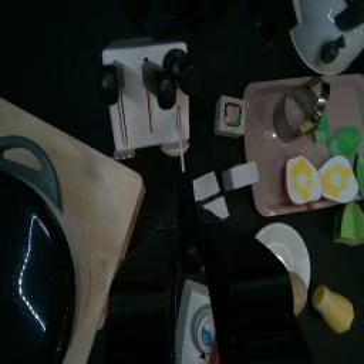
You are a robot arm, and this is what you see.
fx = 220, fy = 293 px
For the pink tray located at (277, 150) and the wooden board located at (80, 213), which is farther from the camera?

The pink tray

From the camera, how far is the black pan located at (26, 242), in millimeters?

119 millimeters

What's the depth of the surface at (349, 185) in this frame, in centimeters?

32.3 centimeters

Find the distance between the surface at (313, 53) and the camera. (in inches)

12.9 inches

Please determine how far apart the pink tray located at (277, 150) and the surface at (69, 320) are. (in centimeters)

31.7 centimeters

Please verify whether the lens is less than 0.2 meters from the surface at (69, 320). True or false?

True

